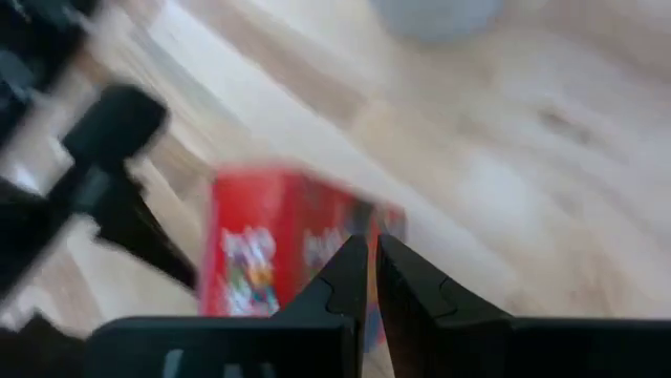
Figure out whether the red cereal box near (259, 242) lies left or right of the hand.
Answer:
Left.
